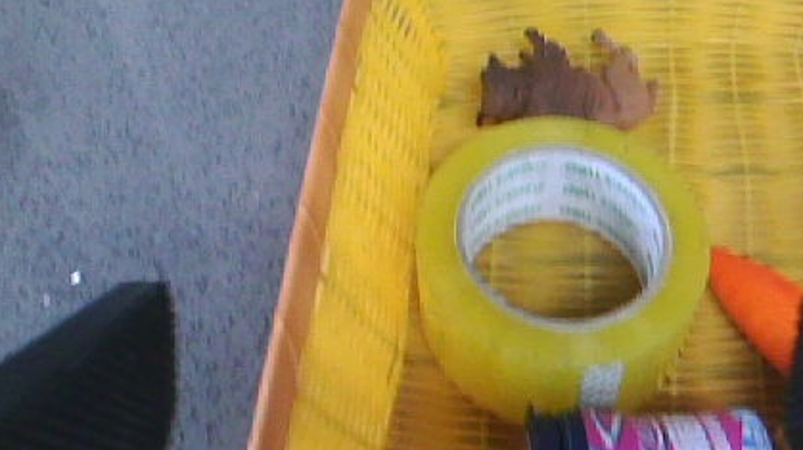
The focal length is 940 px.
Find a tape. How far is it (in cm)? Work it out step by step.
Location: (583, 173)
Opposite edges: (421, 284), (708, 246)
Size in pixels = sqrt((708 - 421)^2 + (284 - 246)^2) = 290 px
Physical size ≈ 10.8 cm
Depth = focal length * physical size / size in pixels = 940 * 10.8 / 290 = 35.0 cm
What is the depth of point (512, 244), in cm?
40.7
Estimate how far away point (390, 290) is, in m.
0.378
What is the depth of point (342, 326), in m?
0.337
